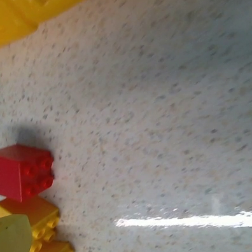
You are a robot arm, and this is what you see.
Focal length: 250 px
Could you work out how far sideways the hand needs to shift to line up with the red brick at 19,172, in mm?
left: 86 mm
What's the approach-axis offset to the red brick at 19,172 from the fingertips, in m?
0.078 m
